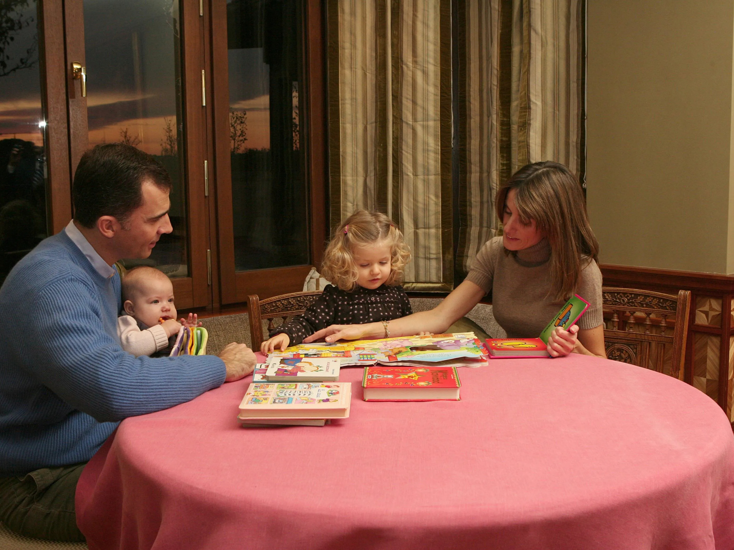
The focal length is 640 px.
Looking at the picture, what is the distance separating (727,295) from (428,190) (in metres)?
1.34

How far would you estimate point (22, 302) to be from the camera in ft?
4.56

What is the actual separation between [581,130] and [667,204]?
0.55 metres

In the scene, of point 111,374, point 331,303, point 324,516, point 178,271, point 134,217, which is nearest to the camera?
point 324,516

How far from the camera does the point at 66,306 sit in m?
1.36

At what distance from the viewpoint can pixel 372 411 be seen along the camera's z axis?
1304mm

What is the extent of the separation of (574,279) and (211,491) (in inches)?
57.8

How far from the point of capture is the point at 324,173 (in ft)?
10.9

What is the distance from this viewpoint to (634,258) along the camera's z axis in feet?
9.21

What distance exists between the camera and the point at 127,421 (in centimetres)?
128

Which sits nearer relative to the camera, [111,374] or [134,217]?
[111,374]

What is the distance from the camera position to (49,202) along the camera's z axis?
2486 millimetres

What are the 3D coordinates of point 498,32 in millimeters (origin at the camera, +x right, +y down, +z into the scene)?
(606, -1121, 2961)

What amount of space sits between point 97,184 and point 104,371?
0.52 meters

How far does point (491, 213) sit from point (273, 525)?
2385mm

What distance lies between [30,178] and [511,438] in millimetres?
2139

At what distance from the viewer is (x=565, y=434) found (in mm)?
1162

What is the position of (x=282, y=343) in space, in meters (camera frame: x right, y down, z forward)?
(-0.25, 0.21, 1.92)

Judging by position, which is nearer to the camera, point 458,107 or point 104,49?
point 104,49

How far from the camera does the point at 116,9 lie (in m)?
2.63

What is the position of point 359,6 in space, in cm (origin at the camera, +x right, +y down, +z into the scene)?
(-4, -129, 308)

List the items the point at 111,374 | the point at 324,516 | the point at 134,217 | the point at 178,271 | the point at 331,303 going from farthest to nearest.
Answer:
the point at 178,271 → the point at 331,303 → the point at 134,217 → the point at 111,374 → the point at 324,516

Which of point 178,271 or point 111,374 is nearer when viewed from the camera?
point 111,374
